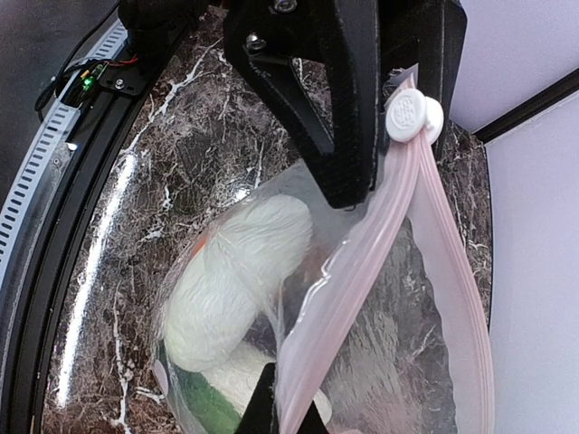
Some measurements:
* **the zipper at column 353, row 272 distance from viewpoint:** 0.072 metres
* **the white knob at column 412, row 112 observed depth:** 0.073 metres
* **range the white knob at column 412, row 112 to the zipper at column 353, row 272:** 0.044 metres
